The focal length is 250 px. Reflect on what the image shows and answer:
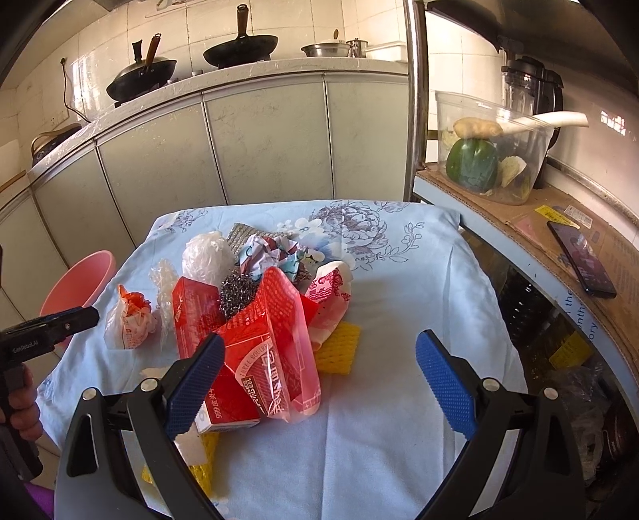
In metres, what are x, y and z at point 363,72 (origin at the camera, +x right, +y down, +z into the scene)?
(0.151, -0.674, 0.665)

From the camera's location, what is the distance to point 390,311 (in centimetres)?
22.9

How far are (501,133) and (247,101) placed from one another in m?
0.688

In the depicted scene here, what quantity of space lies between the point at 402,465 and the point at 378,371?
81 mm

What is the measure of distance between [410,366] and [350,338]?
57mm

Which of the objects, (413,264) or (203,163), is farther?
(203,163)

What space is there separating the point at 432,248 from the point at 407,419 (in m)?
0.209

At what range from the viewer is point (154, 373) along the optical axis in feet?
0.513

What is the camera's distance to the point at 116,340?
6.87 inches

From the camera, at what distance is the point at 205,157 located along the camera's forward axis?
0.671 metres

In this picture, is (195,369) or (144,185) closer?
(195,369)

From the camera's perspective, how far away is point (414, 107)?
0.353 metres

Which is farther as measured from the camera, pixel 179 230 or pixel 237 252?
pixel 179 230

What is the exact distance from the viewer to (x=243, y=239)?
320 mm

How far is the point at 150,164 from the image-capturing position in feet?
1.971

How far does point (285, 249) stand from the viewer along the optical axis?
243 millimetres

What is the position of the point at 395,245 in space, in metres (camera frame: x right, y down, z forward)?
(0.096, -0.023, 0.305)
